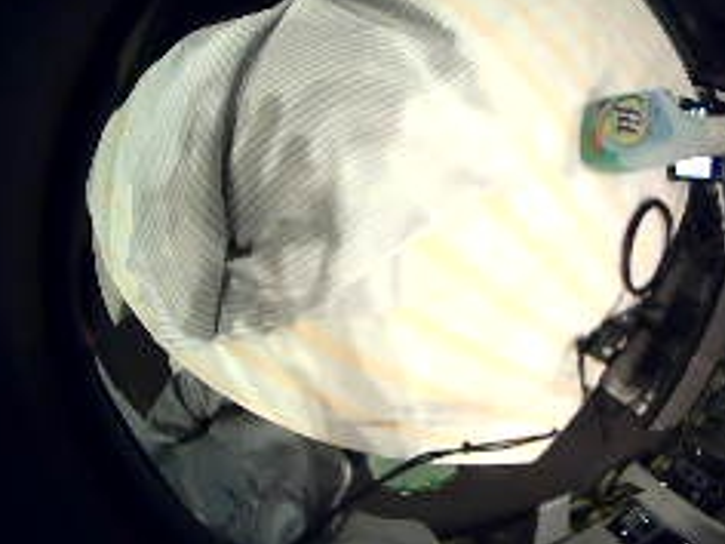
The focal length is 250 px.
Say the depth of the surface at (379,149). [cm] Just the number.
17.0
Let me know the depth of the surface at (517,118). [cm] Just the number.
16.2
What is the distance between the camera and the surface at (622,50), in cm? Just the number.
10.4
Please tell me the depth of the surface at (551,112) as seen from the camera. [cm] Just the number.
15.6
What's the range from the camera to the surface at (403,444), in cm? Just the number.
27.2
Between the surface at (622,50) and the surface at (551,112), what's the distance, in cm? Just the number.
20.9
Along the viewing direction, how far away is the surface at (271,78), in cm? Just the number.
14.8
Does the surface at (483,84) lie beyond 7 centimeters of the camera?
Yes.
